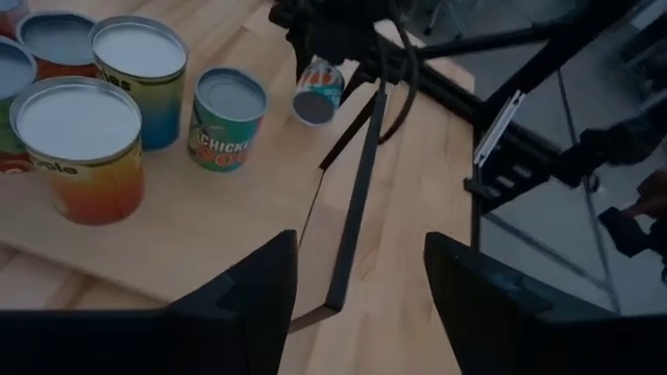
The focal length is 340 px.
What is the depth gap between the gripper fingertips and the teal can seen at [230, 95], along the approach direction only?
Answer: 21.9 cm
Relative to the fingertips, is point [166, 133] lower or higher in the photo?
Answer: higher
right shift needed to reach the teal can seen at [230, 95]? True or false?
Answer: false
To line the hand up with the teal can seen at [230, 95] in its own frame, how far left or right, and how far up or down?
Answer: left: 10.6 cm and up: 3.3 cm
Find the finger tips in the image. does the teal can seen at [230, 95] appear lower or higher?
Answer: higher
